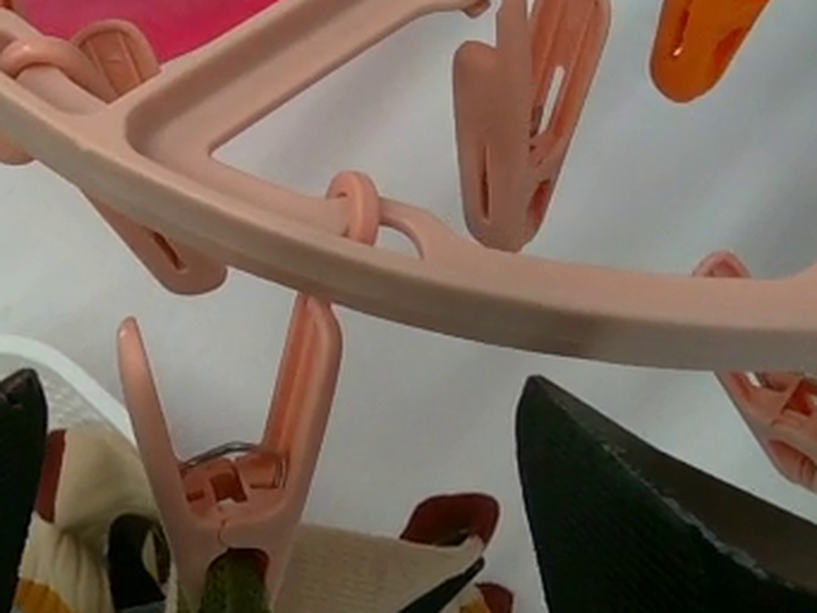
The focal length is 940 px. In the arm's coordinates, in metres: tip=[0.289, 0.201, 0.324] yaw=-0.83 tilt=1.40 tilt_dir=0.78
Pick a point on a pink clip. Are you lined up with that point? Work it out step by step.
Pink clip: pixel (811, 422)
Going straight down, the gripper lands at: (278, 392)
Error right in the image: about 0.087 m
Error up in the image: about 0.000 m
Image right, in the arm's axes = (cos(yaw), sin(yaw)) = (cos(-0.83), sin(-0.83)) = (0.675, -0.738)
Image up, in the arm's axes = (-sin(yaw), cos(yaw)) = (0.738, 0.675)
Move = error right * image right + error up * image up = 0.087 * (0.675, -0.738) + 0.000 * (0.738, 0.675) = (0.059, -0.064) m
New position = tip + move = (0.289, 0.201) + (0.059, -0.064) = (0.348, 0.137) m
Distance to move = sqrt(0.059^2 + (-0.064)^2) = 0.087 m
Lined up (within 0.02 m)? 0.087 >= 0.02, so no
